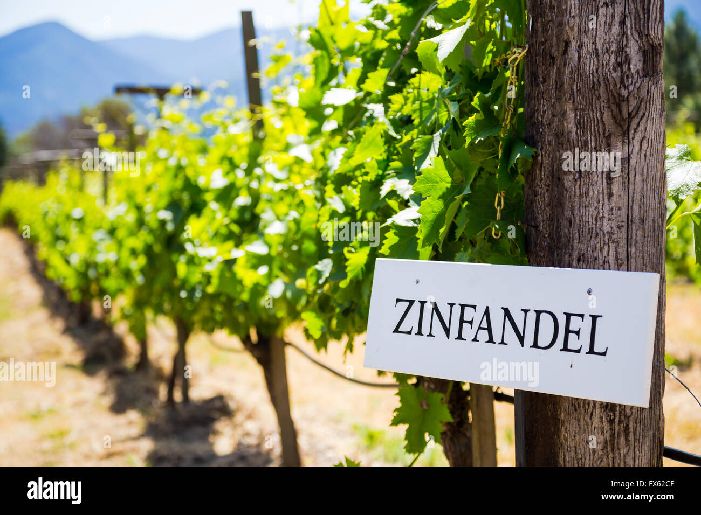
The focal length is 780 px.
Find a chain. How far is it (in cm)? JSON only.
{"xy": [508, 111], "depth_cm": 117.0}
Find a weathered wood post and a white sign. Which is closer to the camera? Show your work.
Weathered wood post: at (269, 343), depth ≈ 266.7 cm
White sign: at (516, 328), depth ≈ 109.5 cm
Comparison: 109.5 < 266.7
Closer: white sign
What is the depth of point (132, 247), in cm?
303.1
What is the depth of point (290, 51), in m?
1.95
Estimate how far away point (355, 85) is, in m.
1.46
